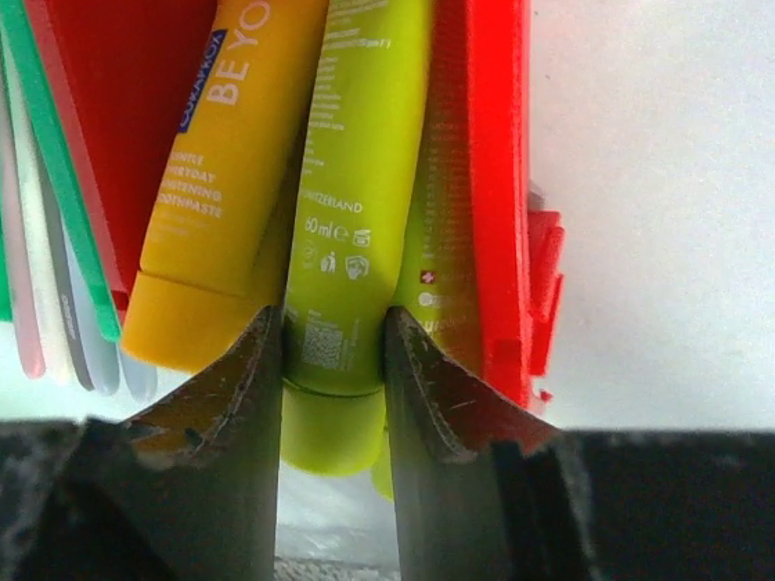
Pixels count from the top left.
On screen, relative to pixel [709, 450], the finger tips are higher.
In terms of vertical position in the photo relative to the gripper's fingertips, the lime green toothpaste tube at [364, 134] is further up.
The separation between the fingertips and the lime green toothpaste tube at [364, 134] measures 4.7 cm.
